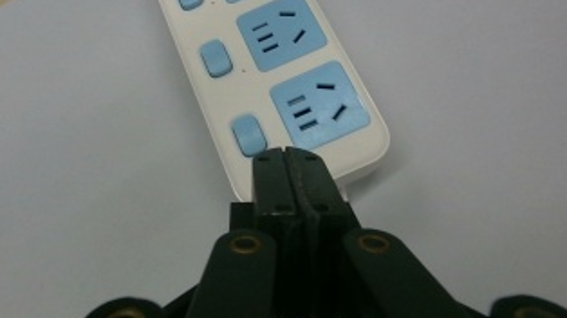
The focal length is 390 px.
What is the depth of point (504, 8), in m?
0.204
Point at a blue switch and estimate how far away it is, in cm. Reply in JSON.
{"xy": [246, 127], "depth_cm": 17.2}
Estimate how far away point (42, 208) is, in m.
0.208
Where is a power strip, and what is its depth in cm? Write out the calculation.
Location: (280, 93)
Edge pixels: (192, 84), (329, 27)
Size in the image = √((329 − 192)² + (84 − 27)²) = 148 px
Physical size ≈ 6.9 cm
Distance from the camera = focal length × physical size / size in the image = 390 × 6.9 / 148 = 18.2 cm
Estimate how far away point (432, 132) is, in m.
0.190
